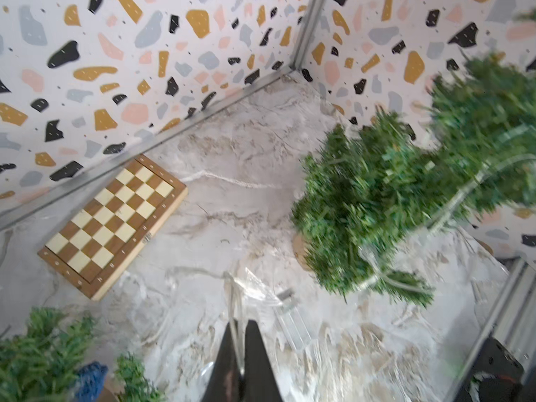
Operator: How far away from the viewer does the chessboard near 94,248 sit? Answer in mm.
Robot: Close to 407 mm.
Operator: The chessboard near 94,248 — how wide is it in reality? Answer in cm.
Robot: 12.8 cm, roughly.
